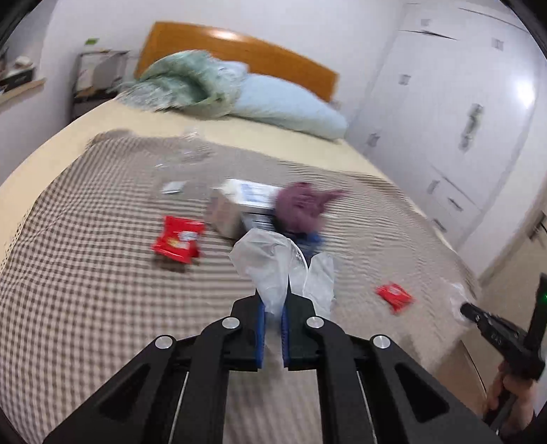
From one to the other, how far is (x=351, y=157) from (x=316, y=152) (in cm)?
35.9

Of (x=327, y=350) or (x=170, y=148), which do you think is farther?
(x=170, y=148)

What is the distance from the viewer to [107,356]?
0.455 ft

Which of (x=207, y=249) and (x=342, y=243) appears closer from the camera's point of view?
(x=207, y=249)

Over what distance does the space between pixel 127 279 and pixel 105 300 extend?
4.2 centimetres

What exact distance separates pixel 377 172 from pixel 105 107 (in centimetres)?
153.4

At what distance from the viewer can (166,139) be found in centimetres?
53.0

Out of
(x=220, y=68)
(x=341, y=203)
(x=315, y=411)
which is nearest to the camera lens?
(x=315, y=411)

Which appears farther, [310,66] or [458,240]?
[310,66]

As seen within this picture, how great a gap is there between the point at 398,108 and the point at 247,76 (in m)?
1.454

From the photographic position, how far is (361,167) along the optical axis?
3.788ft

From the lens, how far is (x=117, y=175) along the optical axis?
1.168ft

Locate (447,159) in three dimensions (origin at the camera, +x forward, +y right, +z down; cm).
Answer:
(120.5, 131.1, -48.7)

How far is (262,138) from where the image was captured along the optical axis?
0.896m

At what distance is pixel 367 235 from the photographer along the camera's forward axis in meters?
0.545

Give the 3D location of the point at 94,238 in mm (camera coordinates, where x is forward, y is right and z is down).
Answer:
(235, -258, 20)

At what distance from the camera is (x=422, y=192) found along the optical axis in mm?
1429

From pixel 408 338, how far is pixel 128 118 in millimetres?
1051

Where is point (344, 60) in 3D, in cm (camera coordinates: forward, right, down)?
(163.9, 69.8, -160.3)

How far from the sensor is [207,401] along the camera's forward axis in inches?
1.64

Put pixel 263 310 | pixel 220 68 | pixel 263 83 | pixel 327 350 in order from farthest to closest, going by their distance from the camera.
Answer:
pixel 263 83 > pixel 220 68 > pixel 263 310 > pixel 327 350

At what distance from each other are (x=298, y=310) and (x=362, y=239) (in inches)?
18.67

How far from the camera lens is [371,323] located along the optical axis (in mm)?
304
